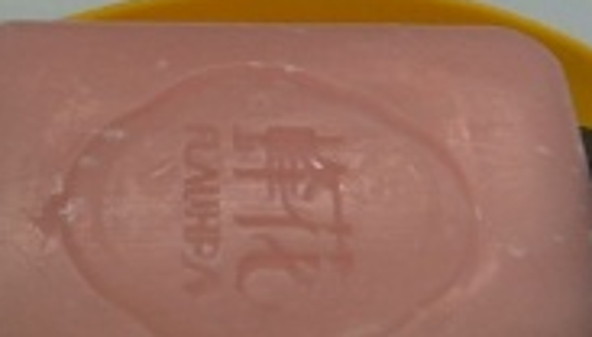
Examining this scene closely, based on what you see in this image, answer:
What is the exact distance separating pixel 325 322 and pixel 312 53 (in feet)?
0.100

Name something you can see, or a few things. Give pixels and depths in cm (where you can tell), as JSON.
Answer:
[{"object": "yellow dish", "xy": [405, 8]}, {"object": "pink soap", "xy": [266, 254], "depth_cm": 7.3}]

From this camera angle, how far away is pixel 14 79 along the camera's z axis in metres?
0.076

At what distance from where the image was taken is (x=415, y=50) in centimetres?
8.6

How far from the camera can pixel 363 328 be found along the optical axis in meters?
0.072

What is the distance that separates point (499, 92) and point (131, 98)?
0.043 meters

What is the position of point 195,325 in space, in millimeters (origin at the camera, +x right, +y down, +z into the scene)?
(-10, 15, 69)

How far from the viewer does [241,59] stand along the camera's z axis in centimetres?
8.1

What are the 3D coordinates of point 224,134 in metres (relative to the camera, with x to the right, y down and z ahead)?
(-0.008, -0.004, 0.077)

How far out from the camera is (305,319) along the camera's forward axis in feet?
0.235

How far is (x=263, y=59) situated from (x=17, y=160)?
1.18 inches

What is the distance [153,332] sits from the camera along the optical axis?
6.9 cm

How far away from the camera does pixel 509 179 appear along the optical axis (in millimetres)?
82

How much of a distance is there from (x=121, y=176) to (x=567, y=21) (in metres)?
0.141

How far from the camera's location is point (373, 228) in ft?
0.249
